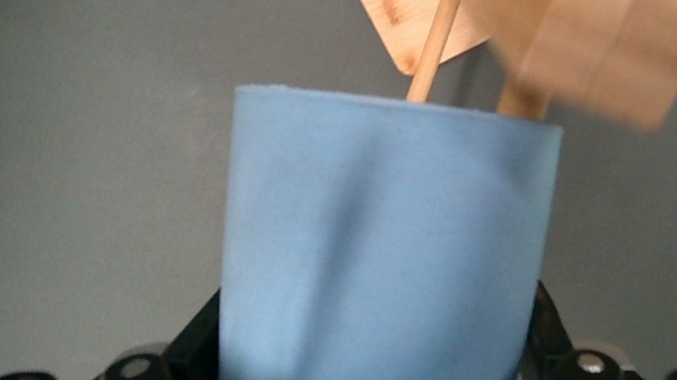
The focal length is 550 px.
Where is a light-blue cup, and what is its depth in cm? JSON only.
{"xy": [389, 219], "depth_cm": 10.3}
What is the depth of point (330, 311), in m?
0.106
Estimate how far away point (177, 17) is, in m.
0.420
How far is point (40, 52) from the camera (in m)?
0.429
